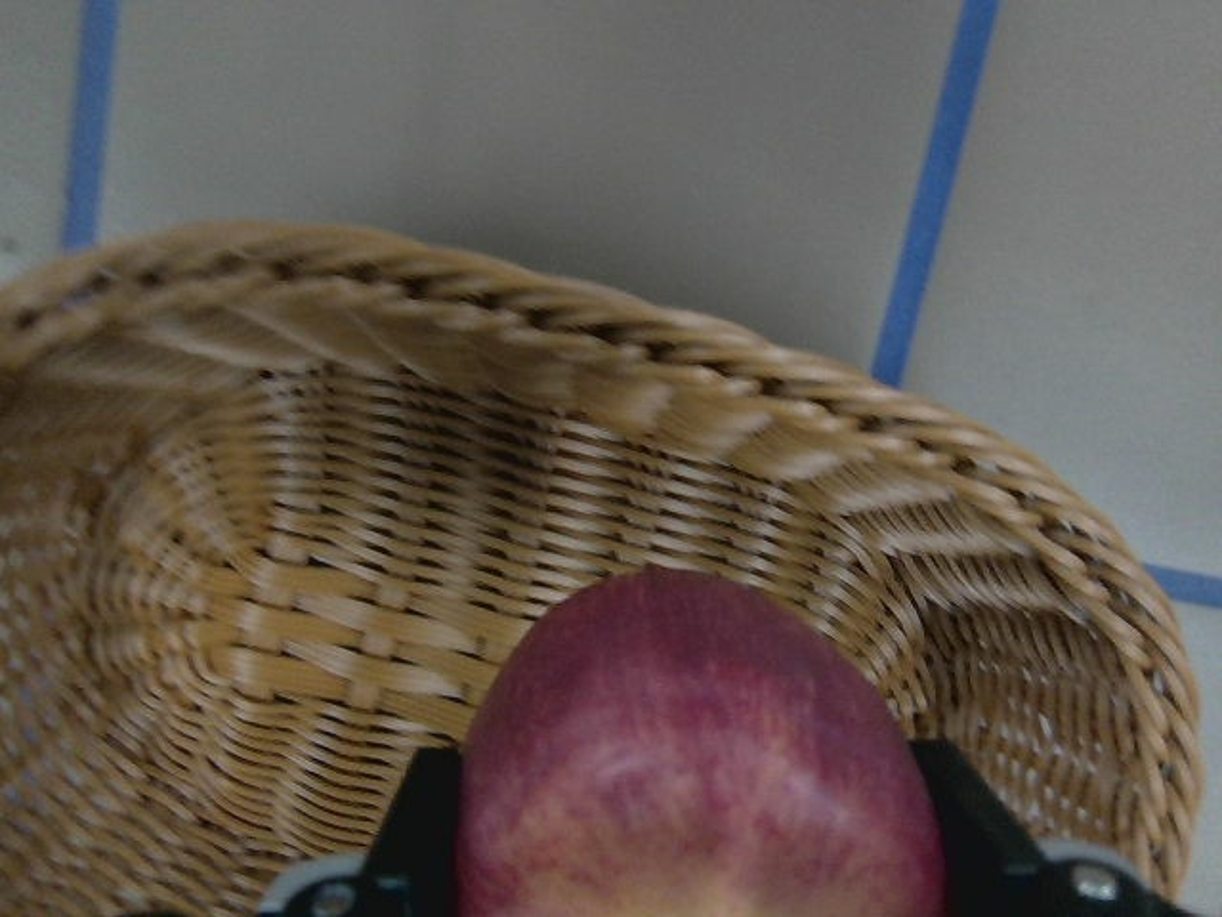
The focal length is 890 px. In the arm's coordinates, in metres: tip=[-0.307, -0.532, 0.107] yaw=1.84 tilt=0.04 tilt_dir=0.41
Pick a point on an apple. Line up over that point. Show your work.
Apple: pixel (680, 755)
Spot straight below the gripper: (680, 778)
Error right in the picture ≈ -0.002 m
Error up in the picture ≈ 0.020 m
Picture right, in the arm's axes = (cos(yaw), sin(yaw)) = (cos(1.84), sin(1.84)) = (-0.266, 0.964)
Picture up, in the arm's axes = (-sin(yaw), cos(yaw)) = (-0.964, -0.266)
Move = error right · picture right + error up · picture up = -0.002 · (-0.266, 0.964) + 0.020 · (-0.964, -0.266) = (-0.019, -0.007) m
New position = tip + move = (-0.307, -0.532) + (-0.019, -0.007) = (-0.326, -0.539) m
Length of the move = √((-0.019)² + (-0.007)²) = 0.02025 m
Lined up already (within 0.02 m)? 0.02025 ≥ 0.02, so no
